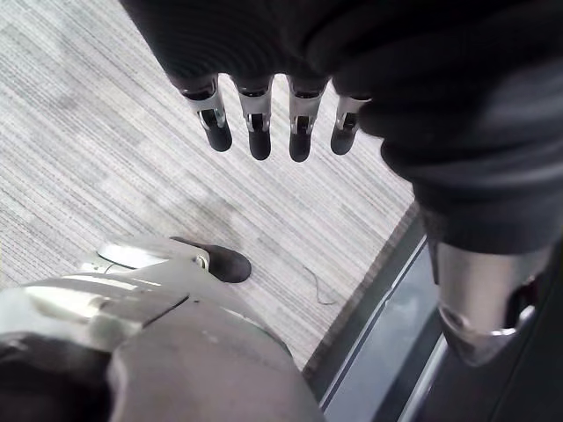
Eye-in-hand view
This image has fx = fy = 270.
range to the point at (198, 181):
22.8 inches.
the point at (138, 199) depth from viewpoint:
21.7 inches.
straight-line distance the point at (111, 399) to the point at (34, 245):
23.8 inches.
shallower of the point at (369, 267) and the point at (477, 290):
The point at (477, 290).
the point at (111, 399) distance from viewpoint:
3.2 inches.
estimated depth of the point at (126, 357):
3.7 inches.
